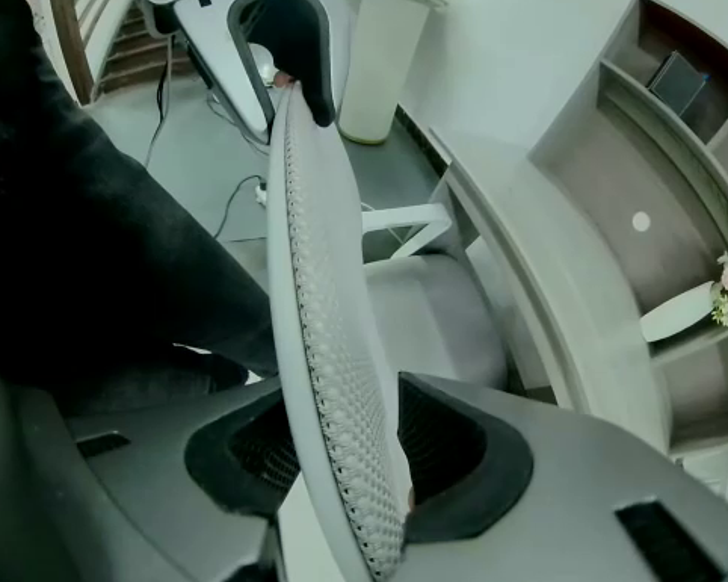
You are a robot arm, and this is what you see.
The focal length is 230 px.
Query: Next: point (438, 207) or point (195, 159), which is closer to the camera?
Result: Point (438, 207).
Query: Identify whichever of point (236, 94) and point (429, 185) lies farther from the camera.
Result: Point (429, 185).
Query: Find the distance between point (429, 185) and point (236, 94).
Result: Approx. 106.4 centimetres.
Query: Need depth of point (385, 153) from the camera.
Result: Approx. 103.5 centimetres.
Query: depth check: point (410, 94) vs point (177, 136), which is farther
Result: Point (410, 94).
